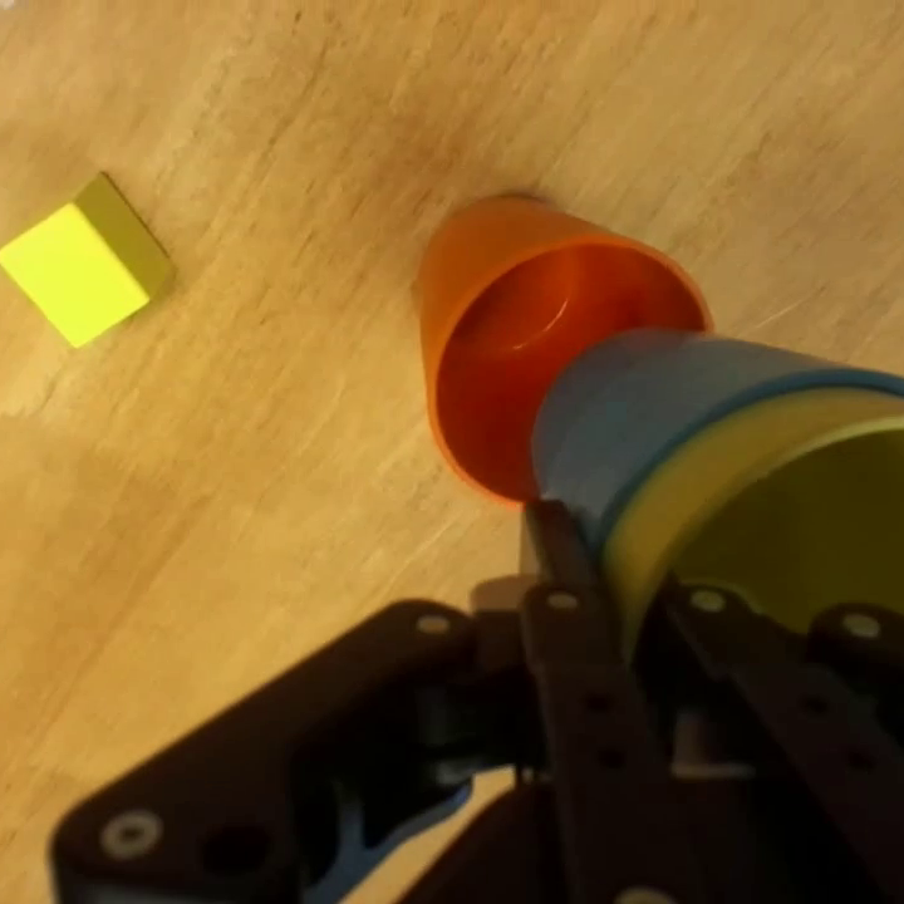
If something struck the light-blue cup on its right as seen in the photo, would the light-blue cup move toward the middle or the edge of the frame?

the middle

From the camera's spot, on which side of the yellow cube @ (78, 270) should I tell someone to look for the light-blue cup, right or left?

right

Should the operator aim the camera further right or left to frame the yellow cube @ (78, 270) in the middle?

left

